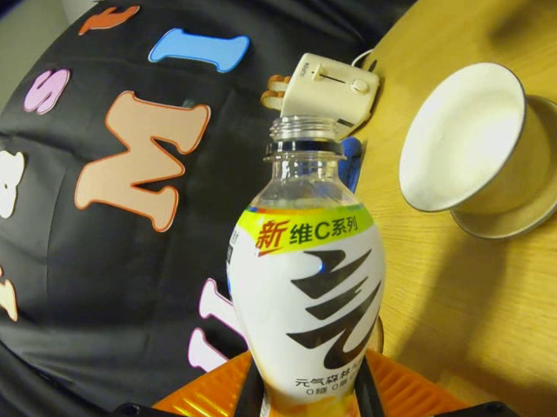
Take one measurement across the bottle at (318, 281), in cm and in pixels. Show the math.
Physical size ≈ 5.2 cm
Edge pixels: (230, 291), (384, 274)
Apparent size = √((384 - 230)² + (291 - 274)²) = 155 px
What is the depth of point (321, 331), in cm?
8.2
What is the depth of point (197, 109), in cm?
67.7
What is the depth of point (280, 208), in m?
0.085
